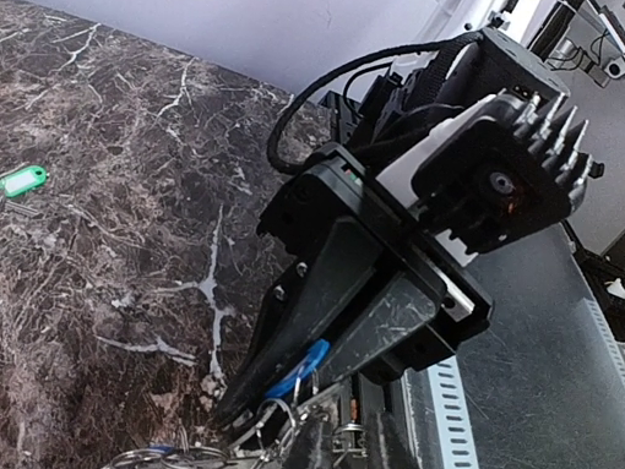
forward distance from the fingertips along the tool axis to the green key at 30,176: 21.6 cm.
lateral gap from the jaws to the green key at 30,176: 27.2 cm to the left.
